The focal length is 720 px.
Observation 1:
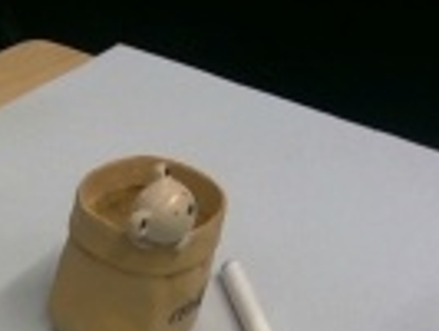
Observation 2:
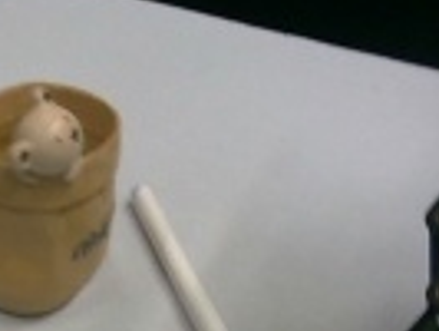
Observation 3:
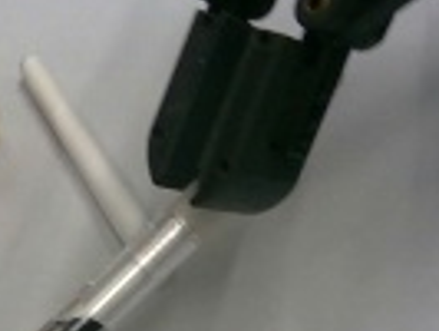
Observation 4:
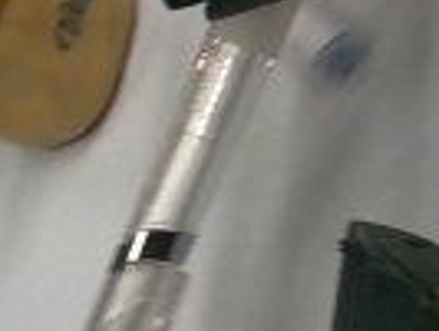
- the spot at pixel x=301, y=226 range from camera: 0.202 meters
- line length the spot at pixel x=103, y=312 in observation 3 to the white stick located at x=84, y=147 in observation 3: 0.150 meters
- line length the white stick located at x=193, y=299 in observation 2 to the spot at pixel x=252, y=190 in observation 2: 0.114 meters
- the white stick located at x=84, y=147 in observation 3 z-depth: 0.295 meters
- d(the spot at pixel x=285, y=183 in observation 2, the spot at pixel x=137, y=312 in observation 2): 0.146 meters
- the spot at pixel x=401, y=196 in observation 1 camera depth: 0.554 meters
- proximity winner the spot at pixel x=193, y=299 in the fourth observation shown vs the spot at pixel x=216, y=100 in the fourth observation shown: the spot at pixel x=216, y=100 in the fourth observation shown
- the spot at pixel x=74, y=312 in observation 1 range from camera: 0.331 meters
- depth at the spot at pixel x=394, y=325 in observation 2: 0.357 meters
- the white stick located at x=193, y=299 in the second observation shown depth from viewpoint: 0.331 meters
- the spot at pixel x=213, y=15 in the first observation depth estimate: 1.159 meters
